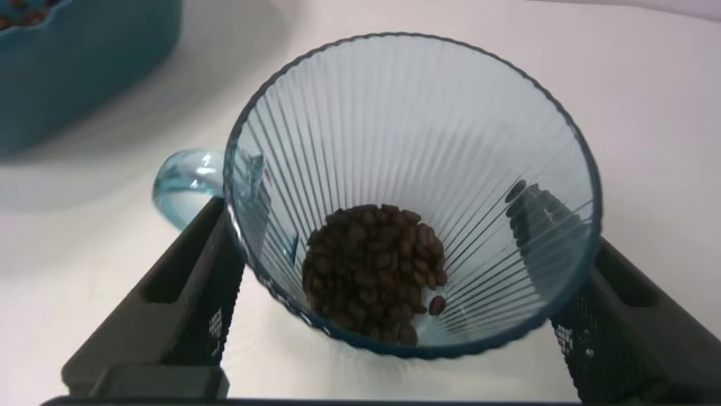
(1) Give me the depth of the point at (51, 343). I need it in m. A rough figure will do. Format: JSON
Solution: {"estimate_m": 0.16}
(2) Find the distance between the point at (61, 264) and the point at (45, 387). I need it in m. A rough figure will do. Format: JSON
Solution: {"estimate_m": 0.05}
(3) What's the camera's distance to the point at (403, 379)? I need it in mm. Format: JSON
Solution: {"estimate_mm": 160}
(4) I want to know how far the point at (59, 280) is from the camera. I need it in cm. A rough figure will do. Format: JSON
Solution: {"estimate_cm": 17}
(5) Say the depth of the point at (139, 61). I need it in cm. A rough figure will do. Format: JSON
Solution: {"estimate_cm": 21}
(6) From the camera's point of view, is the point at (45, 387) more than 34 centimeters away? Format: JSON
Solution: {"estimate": false}
